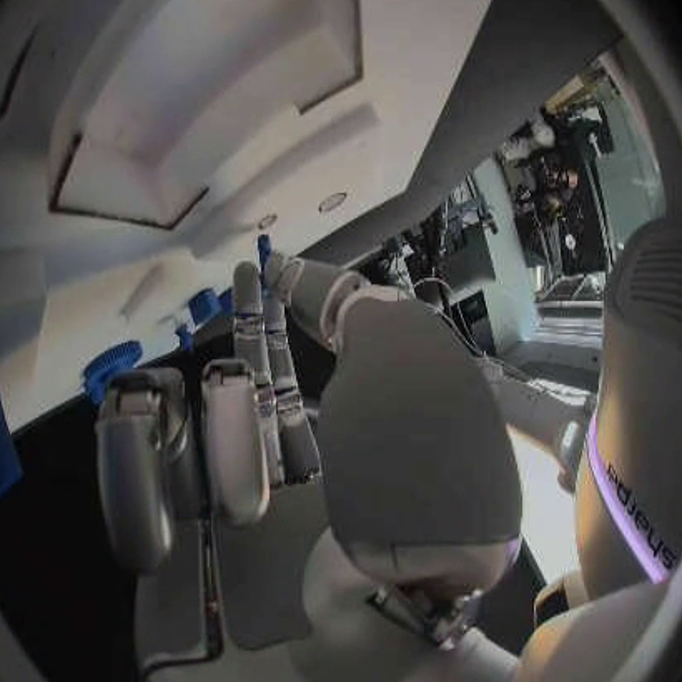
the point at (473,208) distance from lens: 126.7 centimeters.
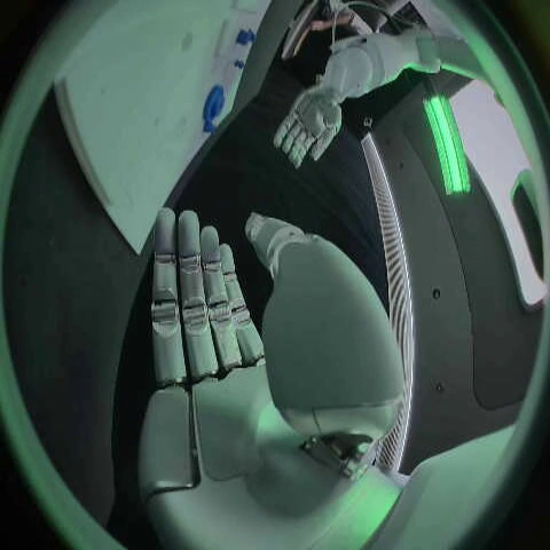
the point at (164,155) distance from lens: 16.0 centimeters.
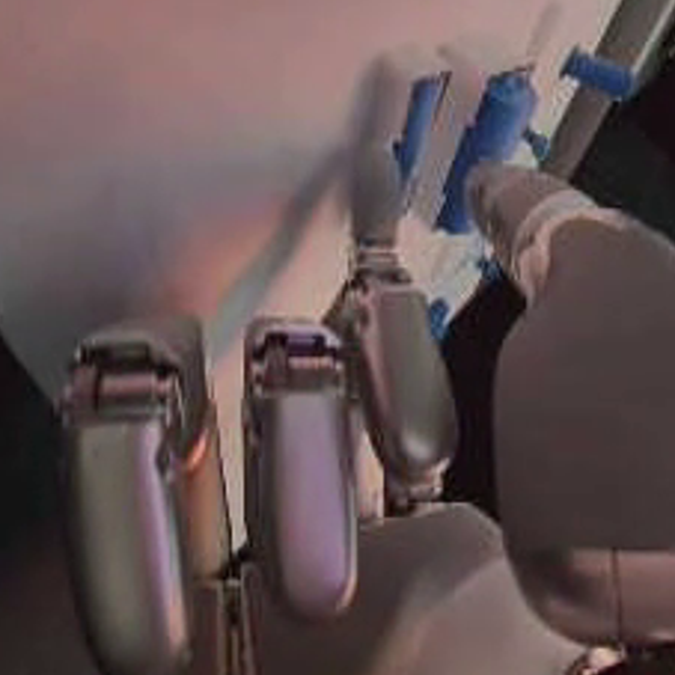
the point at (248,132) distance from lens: 9.3 centimeters.
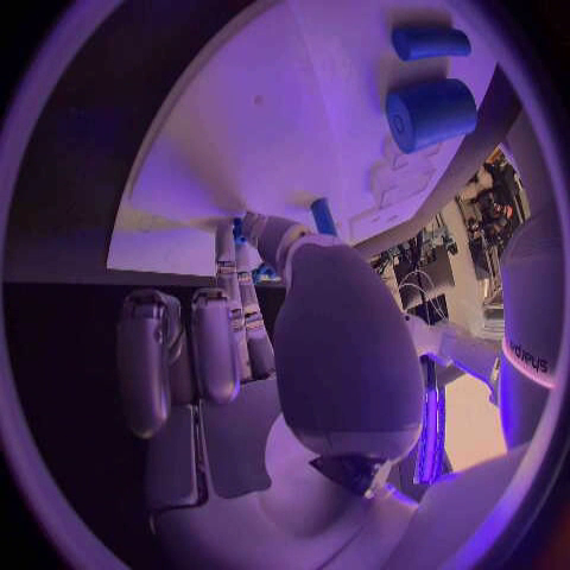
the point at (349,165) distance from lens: 11.3 centimeters.
